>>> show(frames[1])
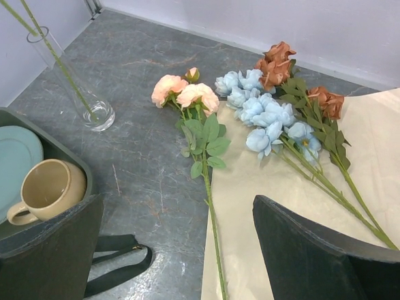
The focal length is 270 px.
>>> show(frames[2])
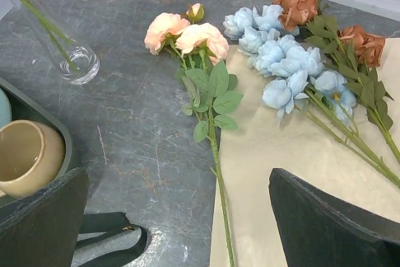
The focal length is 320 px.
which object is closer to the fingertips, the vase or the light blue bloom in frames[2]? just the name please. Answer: The light blue bloom
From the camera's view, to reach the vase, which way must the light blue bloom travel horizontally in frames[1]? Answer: Left
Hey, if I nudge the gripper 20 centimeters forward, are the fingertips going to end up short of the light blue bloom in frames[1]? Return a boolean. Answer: True
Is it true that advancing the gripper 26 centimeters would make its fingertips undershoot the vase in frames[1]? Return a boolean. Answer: True
